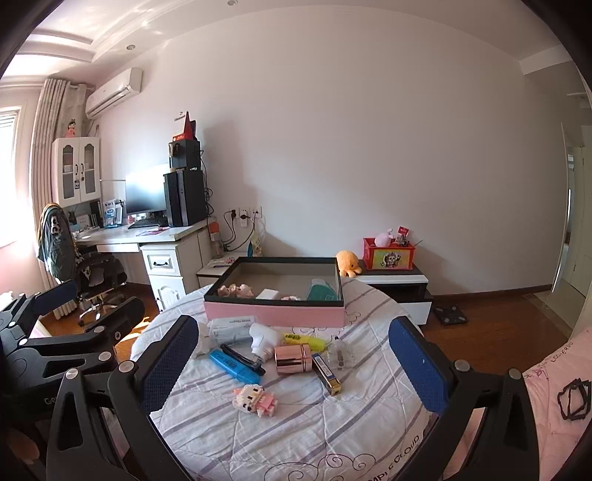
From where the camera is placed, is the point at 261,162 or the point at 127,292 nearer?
the point at 261,162

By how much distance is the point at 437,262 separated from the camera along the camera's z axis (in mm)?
1523

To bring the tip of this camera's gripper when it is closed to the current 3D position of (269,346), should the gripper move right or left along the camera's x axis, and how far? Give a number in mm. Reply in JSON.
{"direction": "left", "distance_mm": 35}

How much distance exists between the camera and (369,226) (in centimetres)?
152.1

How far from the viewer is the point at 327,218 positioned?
1.541 meters

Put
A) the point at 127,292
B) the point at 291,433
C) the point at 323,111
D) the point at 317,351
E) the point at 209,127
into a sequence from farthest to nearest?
the point at 127,292, the point at 209,127, the point at 323,111, the point at 317,351, the point at 291,433

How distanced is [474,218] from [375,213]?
877mm

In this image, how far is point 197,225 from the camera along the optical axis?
1.401 metres

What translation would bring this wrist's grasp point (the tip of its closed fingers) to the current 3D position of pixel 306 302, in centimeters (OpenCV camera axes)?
(2.4, 5.3, 27.4)

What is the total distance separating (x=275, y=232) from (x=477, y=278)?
5.854 feet

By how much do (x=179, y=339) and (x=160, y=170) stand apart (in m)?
1.750

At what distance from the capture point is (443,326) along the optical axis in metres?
1.314

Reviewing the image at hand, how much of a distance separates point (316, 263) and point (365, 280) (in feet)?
2.476

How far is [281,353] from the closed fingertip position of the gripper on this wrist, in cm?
20.2

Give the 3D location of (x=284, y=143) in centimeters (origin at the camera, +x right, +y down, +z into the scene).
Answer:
(-4.9, -74.8, 142.4)

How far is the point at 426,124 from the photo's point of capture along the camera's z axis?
1.236m

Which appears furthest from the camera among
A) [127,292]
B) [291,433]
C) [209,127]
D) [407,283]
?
[127,292]

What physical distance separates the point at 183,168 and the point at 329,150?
96.6 cm

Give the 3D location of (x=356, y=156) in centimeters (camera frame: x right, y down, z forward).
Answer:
(43.5, -64.9, 139.2)

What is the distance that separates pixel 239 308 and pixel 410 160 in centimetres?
150.9

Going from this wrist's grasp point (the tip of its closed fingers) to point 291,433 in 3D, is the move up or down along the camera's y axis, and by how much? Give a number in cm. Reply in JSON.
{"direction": "down", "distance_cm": 17.3}

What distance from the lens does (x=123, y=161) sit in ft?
5.211

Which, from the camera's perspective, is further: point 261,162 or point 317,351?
point 261,162

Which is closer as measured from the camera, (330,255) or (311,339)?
(311,339)

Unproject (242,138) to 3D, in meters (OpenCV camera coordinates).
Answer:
(-0.352, -0.810, 1.443)

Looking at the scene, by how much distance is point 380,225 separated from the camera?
150.7 cm

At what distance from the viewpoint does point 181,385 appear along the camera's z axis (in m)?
0.266
